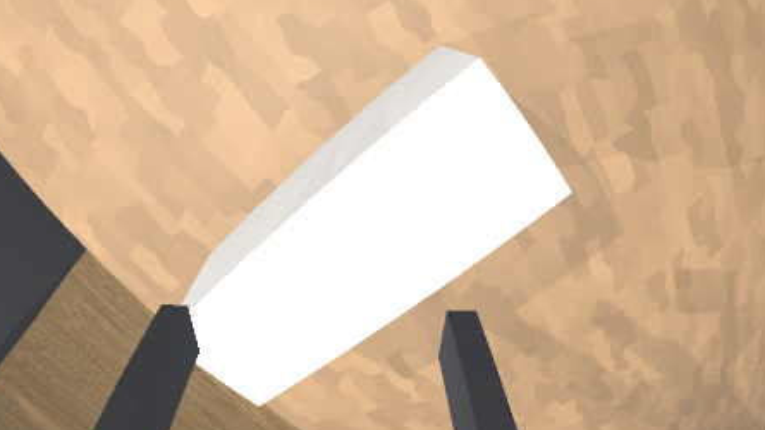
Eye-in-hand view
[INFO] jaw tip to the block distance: 4.2 cm
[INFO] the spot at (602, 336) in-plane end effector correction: Right by 17.8 cm and down by 10.3 cm
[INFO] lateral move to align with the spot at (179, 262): Left by 9.1 cm
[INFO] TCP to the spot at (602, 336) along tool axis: 10.8 cm
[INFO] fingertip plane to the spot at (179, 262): 11.2 cm
